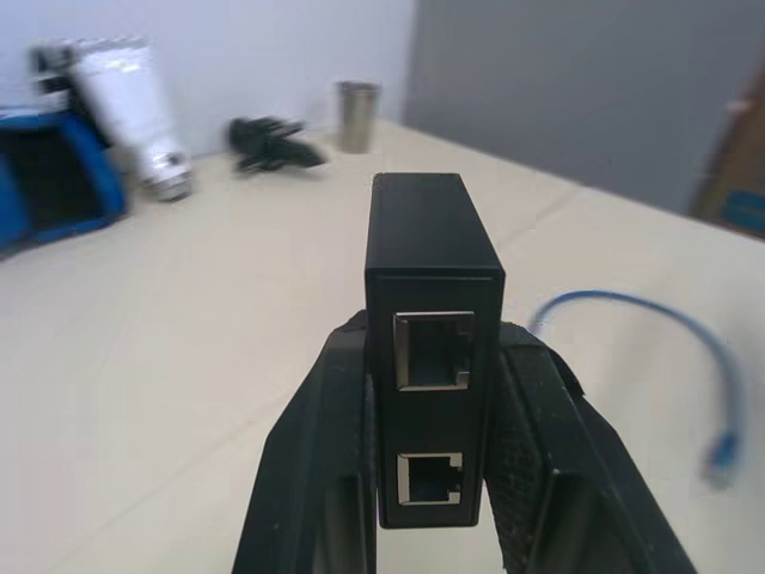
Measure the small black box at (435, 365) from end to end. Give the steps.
True size ~ 7.3 cm
Edge pixels: (435, 173), (435, 525)
Apparent size = 525 - 173 = 352 px
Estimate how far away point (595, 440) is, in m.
0.061
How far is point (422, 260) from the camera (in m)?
0.071
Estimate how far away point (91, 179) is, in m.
0.449
